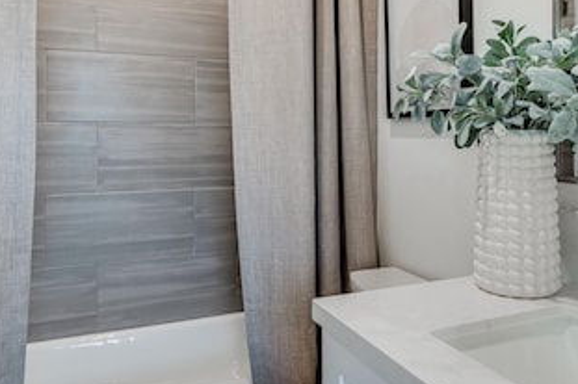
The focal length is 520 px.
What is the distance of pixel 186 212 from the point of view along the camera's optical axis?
7.35 ft

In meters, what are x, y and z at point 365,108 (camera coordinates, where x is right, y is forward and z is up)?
(0.26, 1.71, 0.29)

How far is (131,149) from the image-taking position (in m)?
2.13

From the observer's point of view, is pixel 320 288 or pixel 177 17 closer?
pixel 320 288

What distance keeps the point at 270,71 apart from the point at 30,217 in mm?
768

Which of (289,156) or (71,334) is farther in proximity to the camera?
(71,334)

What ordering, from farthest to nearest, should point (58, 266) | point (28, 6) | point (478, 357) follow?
point (58, 266), point (28, 6), point (478, 357)

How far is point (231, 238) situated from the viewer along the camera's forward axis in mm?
2327

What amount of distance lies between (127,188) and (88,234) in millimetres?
226

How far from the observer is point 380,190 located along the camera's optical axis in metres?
1.81

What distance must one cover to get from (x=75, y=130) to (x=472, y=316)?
5.53 ft

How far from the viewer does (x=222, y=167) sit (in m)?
2.27

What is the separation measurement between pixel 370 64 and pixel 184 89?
845mm

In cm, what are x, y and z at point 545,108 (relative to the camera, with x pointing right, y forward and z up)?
(46, 89, 15)

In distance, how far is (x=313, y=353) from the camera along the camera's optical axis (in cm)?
172

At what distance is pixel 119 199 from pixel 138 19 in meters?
0.73

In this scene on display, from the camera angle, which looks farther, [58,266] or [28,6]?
[58,266]

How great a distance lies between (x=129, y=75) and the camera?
6.86 feet

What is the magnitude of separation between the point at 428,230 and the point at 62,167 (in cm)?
139

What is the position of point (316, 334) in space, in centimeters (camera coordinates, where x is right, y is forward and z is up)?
(9, 173, -44)

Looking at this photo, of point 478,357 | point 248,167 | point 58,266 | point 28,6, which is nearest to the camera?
point 478,357

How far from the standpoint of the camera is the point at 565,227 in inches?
41.4

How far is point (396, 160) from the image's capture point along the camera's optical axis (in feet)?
5.56
